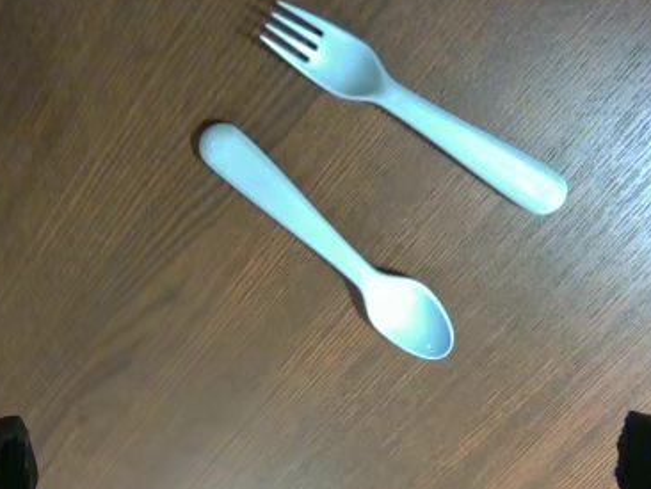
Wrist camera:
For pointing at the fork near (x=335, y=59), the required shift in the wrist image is up.
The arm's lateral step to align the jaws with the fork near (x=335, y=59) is 1 centimeter to the right.
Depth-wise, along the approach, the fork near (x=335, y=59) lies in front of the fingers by 19 centimeters.
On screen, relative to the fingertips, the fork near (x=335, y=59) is higher.
